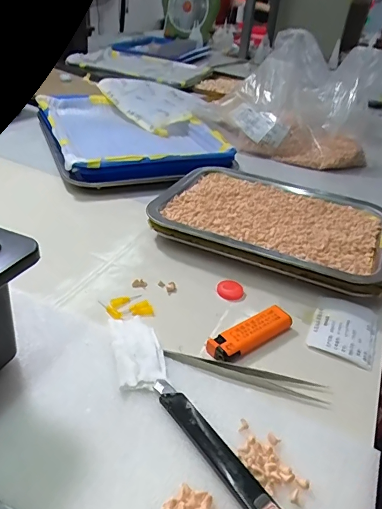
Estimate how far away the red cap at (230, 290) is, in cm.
39.6
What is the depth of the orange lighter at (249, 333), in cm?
34.1
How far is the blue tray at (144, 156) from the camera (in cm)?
68.3
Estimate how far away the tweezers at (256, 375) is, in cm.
30.8
